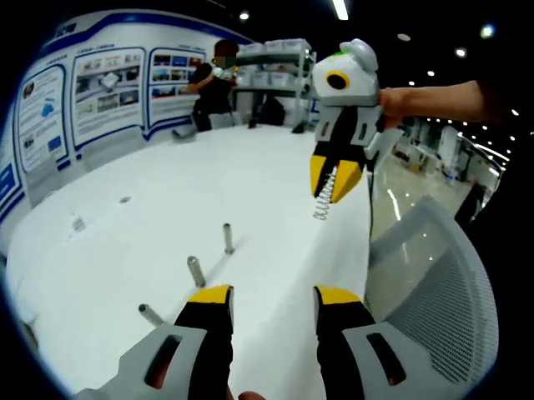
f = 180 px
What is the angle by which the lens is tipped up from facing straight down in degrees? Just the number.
59
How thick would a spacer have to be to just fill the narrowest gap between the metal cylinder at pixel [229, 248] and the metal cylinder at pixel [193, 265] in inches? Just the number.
2.6
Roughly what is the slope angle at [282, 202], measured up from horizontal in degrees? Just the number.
0
